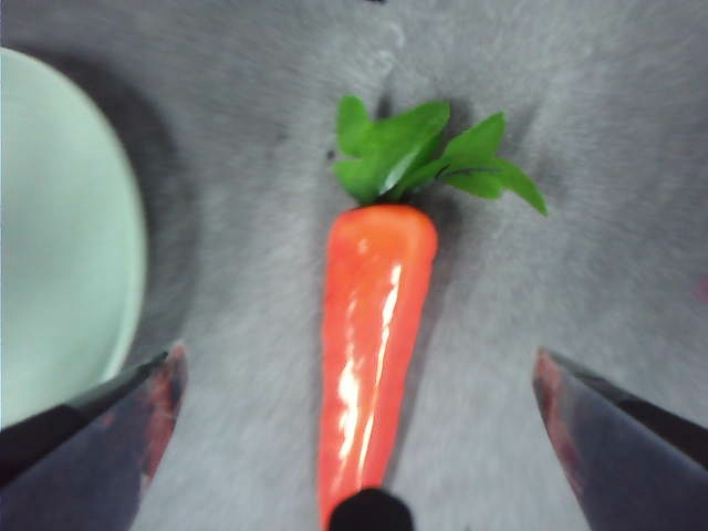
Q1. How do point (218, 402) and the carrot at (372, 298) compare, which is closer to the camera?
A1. The carrot at (372, 298)

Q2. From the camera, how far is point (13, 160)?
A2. About 24.5 cm

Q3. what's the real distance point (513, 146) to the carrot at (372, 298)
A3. About 8.9 cm

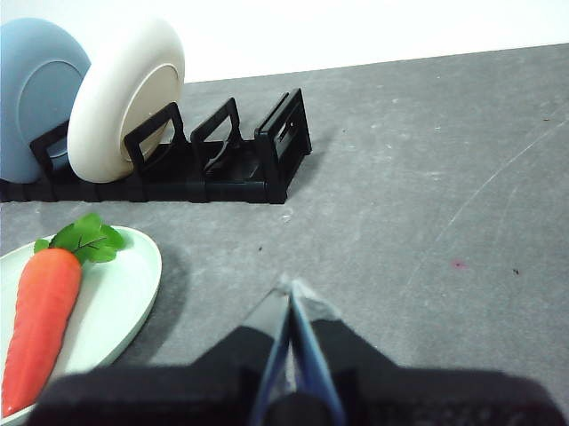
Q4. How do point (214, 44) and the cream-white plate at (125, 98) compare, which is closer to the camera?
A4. The cream-white plate at (125, 98)

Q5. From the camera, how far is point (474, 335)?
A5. About 24.1 cm

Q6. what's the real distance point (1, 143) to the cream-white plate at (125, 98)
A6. About 17.1 cm

